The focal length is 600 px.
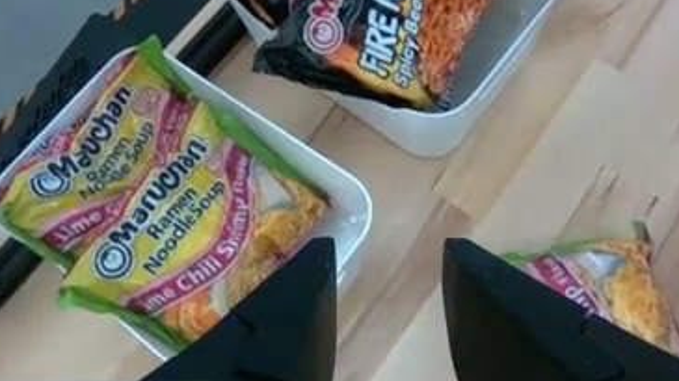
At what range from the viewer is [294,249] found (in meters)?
0.38

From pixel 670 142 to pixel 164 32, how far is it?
373 mm

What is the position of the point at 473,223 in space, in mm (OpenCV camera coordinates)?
(87, 21, 395)

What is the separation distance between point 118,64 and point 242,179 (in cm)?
10.7

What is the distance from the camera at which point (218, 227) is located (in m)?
0.34

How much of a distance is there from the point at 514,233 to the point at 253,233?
6.59 inches

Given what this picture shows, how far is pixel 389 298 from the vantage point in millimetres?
384

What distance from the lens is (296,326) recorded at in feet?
0.24

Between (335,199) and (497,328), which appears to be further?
(335,199)

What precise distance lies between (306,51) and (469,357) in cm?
28.0

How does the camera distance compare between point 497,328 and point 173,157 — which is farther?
point 173,157

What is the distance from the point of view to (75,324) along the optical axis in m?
0.40

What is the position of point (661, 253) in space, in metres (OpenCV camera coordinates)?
(0.199, 0.039, 0.375)

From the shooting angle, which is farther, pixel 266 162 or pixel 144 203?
pixel 266 162

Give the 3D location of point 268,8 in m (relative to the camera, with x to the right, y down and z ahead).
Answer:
(-0.046, -0.117, 0.380)

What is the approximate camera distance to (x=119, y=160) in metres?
0.36

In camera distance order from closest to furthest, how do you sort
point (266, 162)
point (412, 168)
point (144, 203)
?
point (144, 203) → point (266, 162) → point (412, 168)

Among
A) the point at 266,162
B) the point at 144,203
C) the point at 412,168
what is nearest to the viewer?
the point at 144,203

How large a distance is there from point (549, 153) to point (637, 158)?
5.6 centimetres

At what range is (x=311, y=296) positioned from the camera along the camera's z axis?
0.08m

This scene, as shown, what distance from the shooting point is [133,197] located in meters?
0.33

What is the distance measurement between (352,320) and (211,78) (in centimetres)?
21.1

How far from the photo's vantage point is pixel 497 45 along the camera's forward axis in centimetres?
43.1
